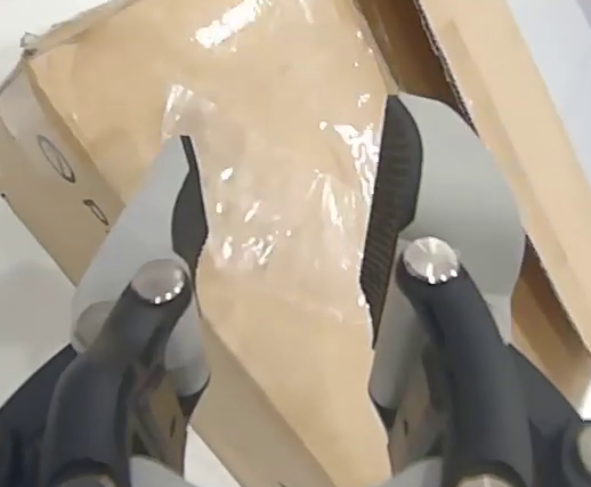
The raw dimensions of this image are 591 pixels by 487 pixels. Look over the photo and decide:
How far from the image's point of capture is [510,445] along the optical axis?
7.2 cm

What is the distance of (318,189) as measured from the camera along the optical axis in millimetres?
216

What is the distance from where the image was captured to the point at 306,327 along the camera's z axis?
21.6 cm

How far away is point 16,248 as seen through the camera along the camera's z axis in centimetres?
30.7

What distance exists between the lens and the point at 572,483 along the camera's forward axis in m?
0.075

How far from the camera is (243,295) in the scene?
199 millimetres

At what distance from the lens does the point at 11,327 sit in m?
0.308

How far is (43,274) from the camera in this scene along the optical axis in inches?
12.47
